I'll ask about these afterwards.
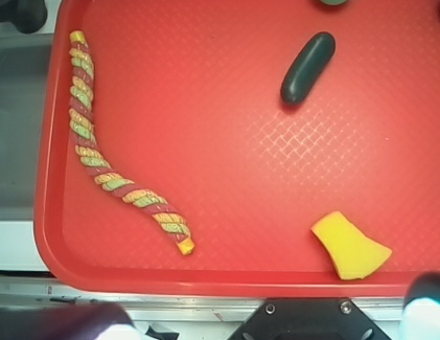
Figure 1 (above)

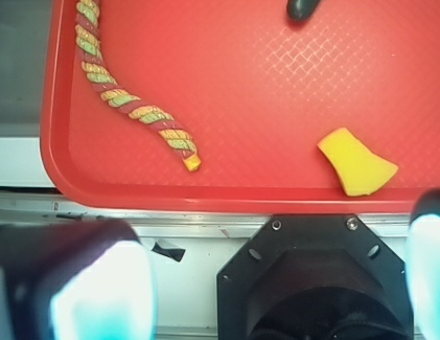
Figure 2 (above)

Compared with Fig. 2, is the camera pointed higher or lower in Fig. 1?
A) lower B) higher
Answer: B
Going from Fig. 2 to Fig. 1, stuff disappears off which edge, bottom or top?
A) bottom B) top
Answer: A
